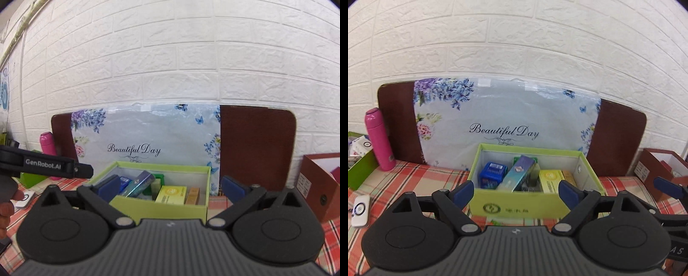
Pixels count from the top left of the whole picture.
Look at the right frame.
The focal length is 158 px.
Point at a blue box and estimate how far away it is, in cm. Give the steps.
Position in the image: (492, 174)
Opposite edges: (479, 173), (503, 179)
Size in the image = √((503 − 479)² + (179 − 173)²) = 25 px
Real size ≈ 5.5 cm
Depth = focal length × real size ÷ size in the image = 158 × 5.5 ÷ 25 = 34.8 cm
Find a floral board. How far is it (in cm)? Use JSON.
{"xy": [507, 123], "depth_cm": 37.8}
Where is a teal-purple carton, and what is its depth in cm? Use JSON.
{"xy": [518, 174], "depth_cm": 34.8}
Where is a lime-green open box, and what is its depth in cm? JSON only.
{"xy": [518, 209], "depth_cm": 29.3}
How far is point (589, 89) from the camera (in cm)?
36.3
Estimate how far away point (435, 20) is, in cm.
26.5
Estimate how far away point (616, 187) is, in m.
0.41
